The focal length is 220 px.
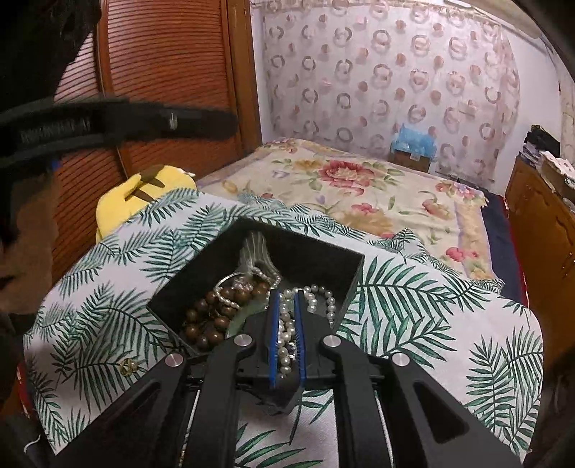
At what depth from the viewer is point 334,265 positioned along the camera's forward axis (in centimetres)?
18.6

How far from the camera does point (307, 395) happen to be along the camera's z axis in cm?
14.0

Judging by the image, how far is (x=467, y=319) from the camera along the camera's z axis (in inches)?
6.35

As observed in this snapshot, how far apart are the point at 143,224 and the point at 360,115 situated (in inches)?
74.14

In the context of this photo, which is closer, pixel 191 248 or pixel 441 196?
pixel 191 248

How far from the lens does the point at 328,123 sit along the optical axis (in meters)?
1.791

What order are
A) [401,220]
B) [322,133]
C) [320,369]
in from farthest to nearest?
[322,133], [401,220], [320,369]

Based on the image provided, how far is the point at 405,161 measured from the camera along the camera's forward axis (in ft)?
4.687

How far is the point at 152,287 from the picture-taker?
22.9cm

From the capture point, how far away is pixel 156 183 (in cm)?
60.6

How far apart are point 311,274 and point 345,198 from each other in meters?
0.725

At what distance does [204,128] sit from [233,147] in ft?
4.098

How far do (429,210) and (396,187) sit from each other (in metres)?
0.207

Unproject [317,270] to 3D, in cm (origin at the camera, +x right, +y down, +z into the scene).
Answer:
(2.8, 2.5, 19.9)

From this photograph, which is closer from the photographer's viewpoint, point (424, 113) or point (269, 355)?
point (269, 355)

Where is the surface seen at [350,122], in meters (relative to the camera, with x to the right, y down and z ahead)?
(0.562, -1.063, 1.687)

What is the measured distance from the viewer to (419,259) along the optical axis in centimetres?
48.8
